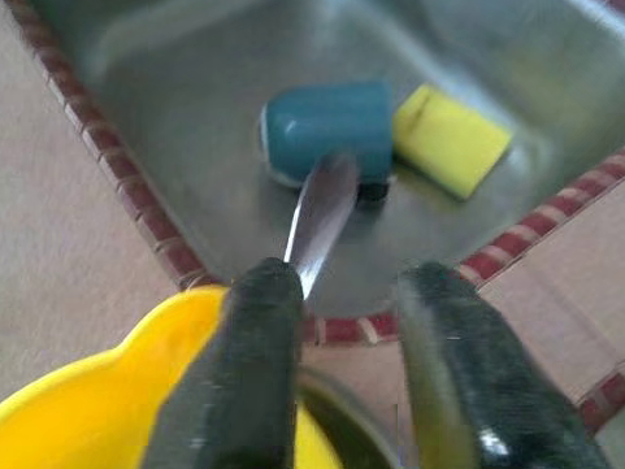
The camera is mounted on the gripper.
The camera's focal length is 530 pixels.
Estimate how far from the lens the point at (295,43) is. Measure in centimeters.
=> Roughly 52.5 cm
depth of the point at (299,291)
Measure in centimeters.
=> Roughly 9.4 cm
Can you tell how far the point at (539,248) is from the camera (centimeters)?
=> Roughly 25.1 cm
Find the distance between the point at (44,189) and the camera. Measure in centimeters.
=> Roughly 24.1 cm
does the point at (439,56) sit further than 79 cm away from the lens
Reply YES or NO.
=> NO
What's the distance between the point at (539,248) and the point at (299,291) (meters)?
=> Roughly 0.192 m
